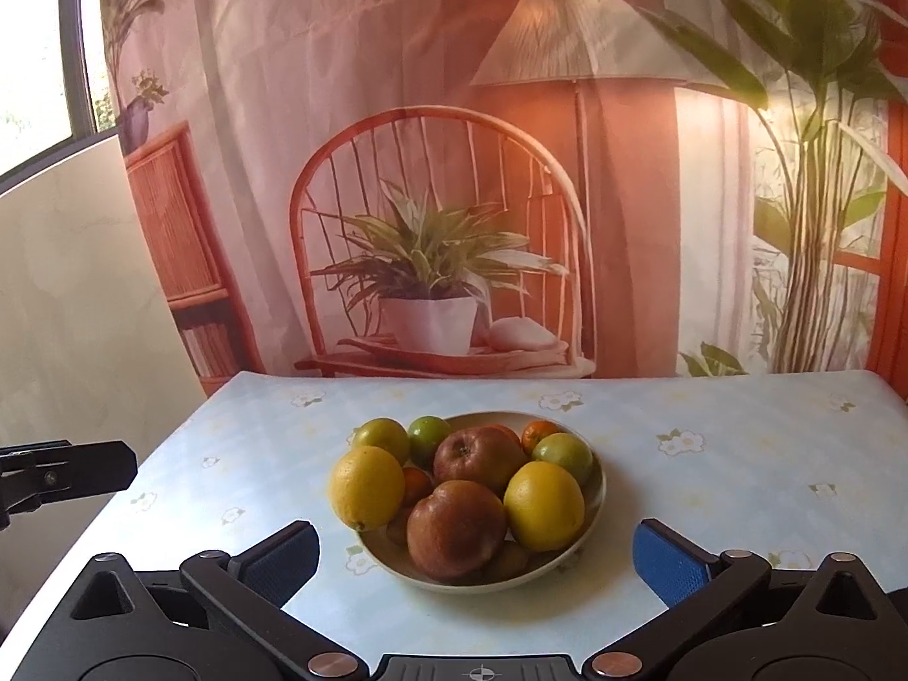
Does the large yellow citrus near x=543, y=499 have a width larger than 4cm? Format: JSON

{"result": true}

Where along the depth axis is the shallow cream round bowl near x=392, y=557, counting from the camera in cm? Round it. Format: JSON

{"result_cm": 33}

